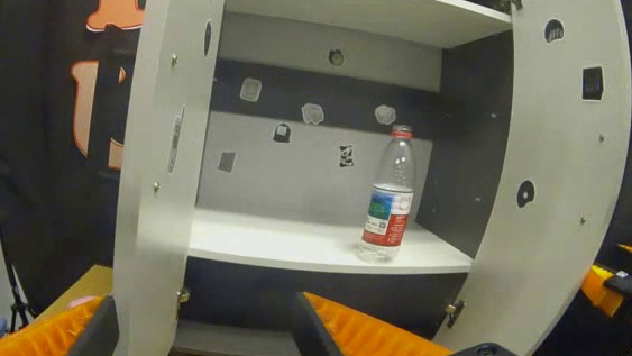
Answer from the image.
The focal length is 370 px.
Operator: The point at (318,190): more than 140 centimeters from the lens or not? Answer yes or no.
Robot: No.
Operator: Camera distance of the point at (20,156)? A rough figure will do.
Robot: 74 centimeters.
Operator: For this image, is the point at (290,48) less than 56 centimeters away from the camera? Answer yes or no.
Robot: No.
